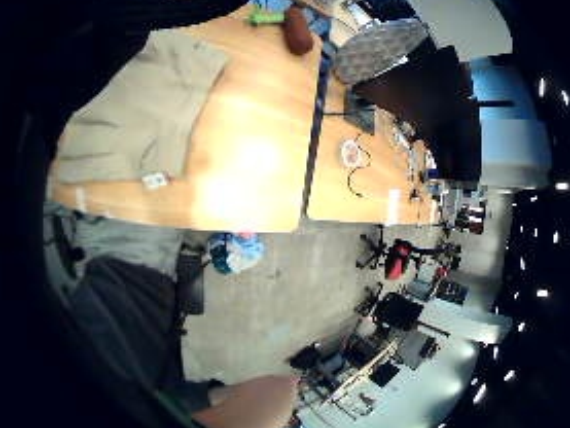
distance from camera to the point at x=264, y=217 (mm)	433
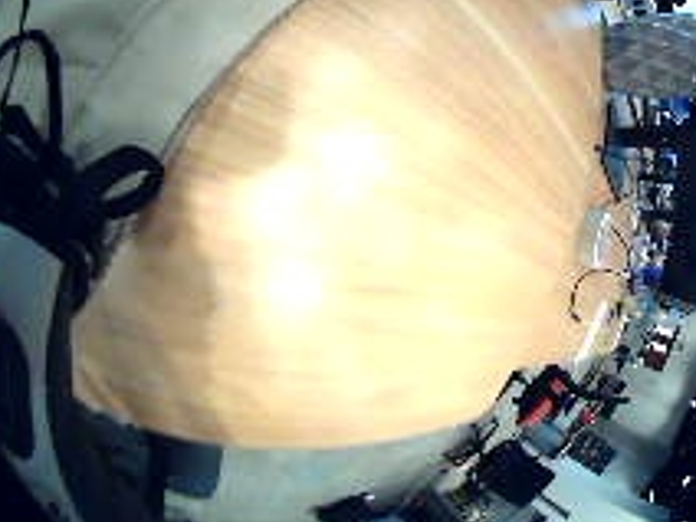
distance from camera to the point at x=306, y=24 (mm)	85
